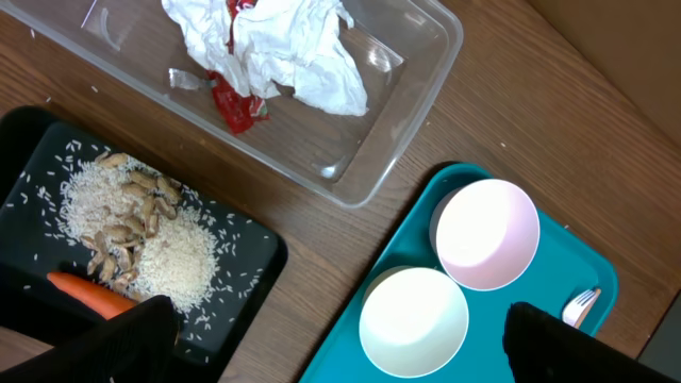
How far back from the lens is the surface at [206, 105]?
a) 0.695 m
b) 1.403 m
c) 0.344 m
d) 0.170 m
c

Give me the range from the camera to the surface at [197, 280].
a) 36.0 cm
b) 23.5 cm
a

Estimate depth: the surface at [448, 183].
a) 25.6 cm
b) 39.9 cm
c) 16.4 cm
b

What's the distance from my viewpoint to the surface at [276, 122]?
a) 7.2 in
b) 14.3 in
b

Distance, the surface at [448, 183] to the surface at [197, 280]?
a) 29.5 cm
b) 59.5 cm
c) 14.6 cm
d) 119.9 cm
a

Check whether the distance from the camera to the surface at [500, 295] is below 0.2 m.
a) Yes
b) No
b

